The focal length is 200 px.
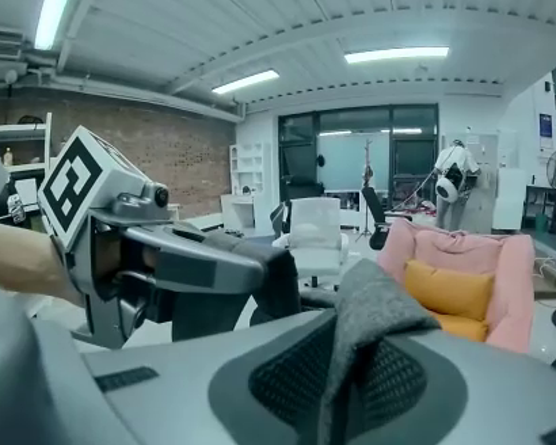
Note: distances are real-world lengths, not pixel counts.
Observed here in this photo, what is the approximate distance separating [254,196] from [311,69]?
8.906 ft

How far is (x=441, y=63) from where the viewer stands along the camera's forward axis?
192.2cm

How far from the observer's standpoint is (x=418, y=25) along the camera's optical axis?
1.221 m

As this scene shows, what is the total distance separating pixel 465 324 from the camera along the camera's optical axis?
0.480m

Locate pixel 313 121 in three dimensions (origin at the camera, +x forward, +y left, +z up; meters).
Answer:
(4.326, -0.720, 2.302)

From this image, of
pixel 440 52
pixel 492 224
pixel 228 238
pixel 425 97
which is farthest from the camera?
pixel 425 97

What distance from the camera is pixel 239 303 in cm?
17.6

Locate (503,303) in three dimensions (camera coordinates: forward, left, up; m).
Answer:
(0.402, -0.740, -0.309)

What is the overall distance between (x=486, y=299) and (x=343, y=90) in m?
4.275

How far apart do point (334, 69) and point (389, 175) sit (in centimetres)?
232.3

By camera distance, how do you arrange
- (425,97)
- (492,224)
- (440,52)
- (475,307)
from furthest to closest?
(425,97), (492,224), (440,52), (475,307)

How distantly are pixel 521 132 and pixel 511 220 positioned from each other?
5.674ft

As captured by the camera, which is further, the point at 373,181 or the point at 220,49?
the point at 373,181

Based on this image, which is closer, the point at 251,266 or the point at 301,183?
the point at 251,266

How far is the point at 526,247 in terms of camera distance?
0.392m

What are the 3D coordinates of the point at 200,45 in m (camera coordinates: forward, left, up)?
(2.352, 1.250, 2.352)

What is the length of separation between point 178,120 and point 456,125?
5399mm

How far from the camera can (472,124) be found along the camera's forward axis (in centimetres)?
230.1

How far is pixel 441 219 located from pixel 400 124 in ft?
7.280

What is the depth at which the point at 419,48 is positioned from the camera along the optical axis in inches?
54.77

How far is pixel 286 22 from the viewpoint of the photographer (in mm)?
1856

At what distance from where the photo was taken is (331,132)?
13.769 ft
